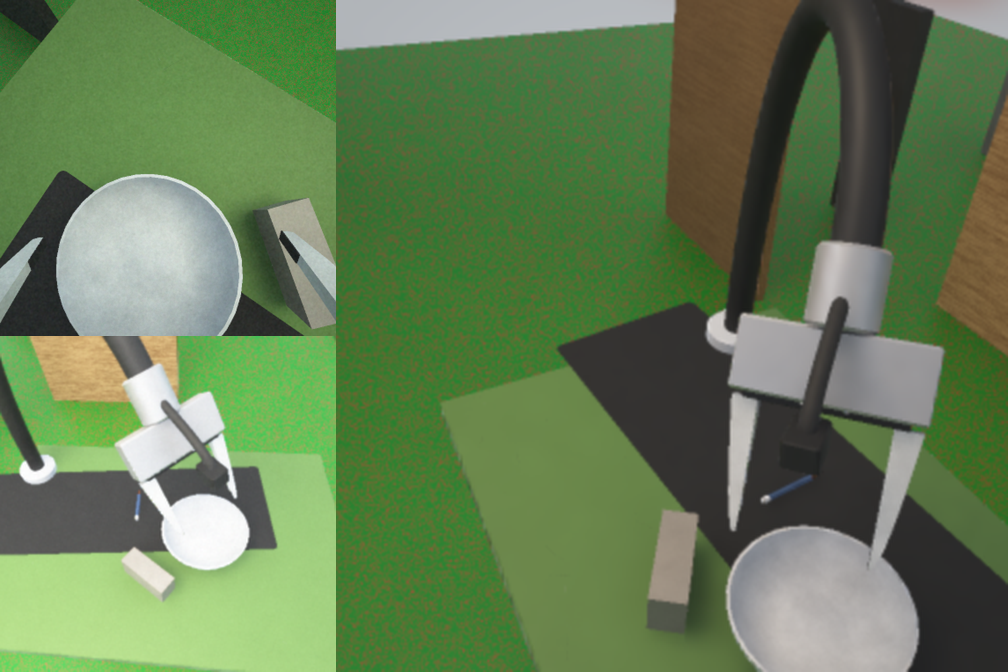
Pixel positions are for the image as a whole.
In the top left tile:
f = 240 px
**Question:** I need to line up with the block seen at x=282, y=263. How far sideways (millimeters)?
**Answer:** Right by 116 millimeters

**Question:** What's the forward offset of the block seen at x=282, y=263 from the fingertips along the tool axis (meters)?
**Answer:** 0.078 meters

